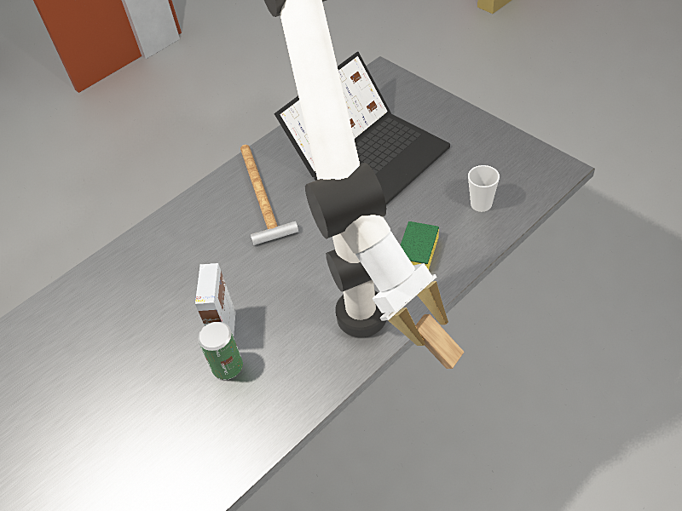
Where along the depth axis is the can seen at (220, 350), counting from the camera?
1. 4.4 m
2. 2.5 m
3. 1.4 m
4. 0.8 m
3.

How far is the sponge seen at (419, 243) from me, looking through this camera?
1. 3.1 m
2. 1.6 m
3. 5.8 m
2.

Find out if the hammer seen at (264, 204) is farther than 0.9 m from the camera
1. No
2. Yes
2.

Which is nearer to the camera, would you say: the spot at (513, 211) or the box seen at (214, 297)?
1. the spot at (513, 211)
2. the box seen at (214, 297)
2.

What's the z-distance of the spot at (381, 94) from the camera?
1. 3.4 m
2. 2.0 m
2.

